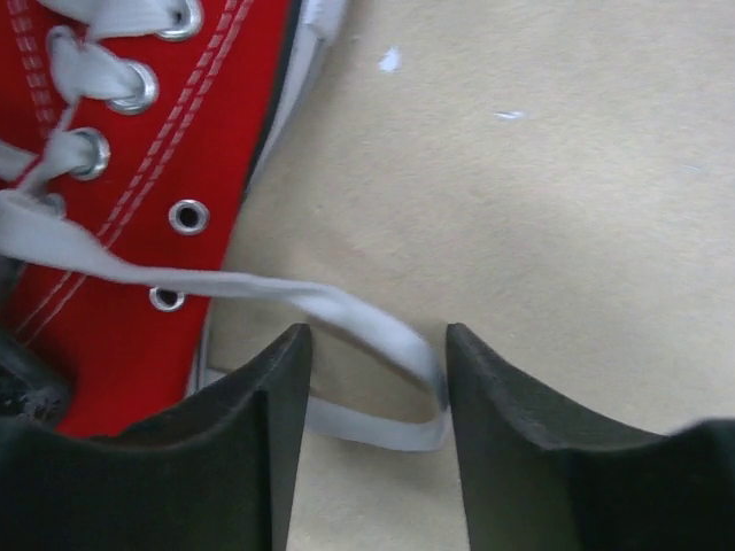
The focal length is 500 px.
1. Let me know the depth of pixel column 131, row 222. Measure in cm. Digits only.
11.6
2. Is pixel column 528, row 29 or is pixel column 87, row 62 the farther one from the camera?
pixel column 528, row 29
3. Tell me the distance between the camera and pixel column 222, row 354. Measure in cm. Digits only.
15.6
4. Pixel column 276, row 429 vs pixel column 302, row 466, which is nearer the lens?
pixel column 276, row 429
5. Is it more than 30 cm from the camera to pixel column 314, row 359? (yes/no)
No.
